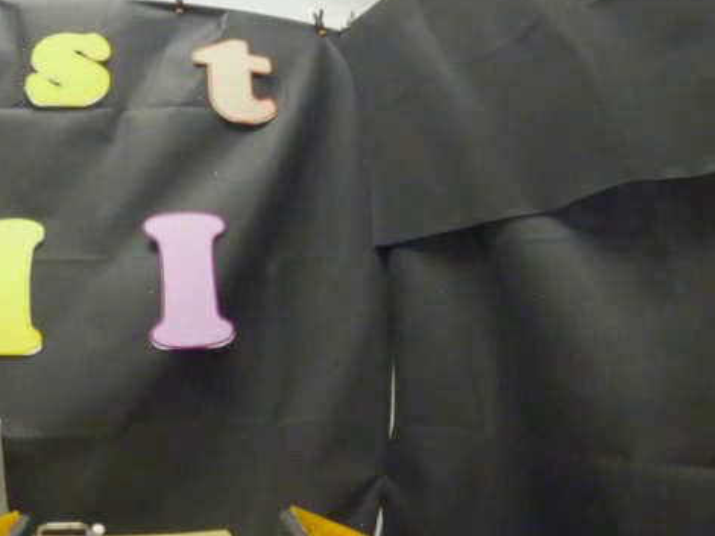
[request] Camera-to-spot at pixel x=208, y=289 range? I need it in millimetres.
[reply] approx. 916 mm
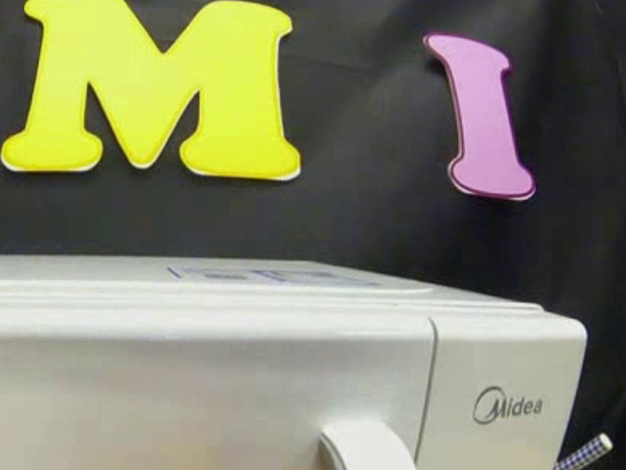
[request] Camera-to-spot at pixel x=92, y=18 range? I need it in millimetres.
[reply] approx. 541 mm
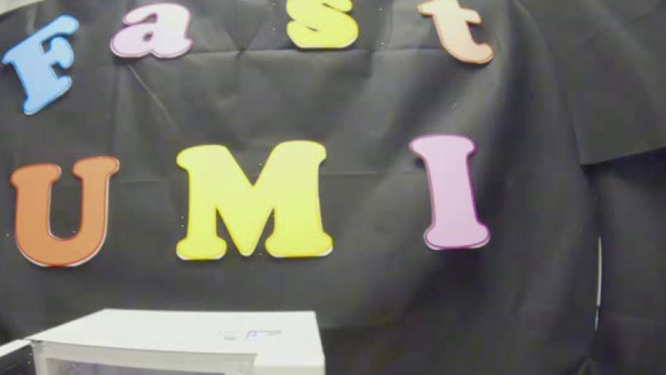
[request] Camera-to-spot at pixel x=306, y=320 range? I need it in millimetres.
[reply] approx. 633 mm
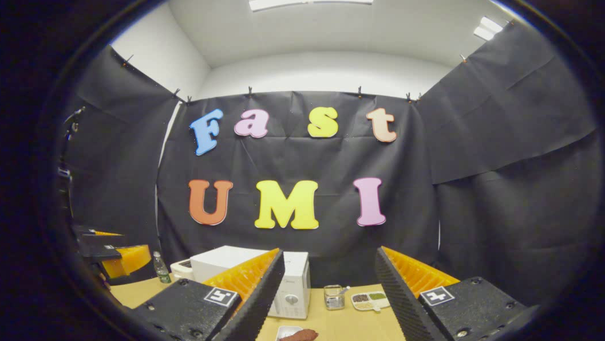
[request] Camera-to-spot at pixel x=430, y=201 range? I need it in millimetres.
[reply] approx. 889 mm
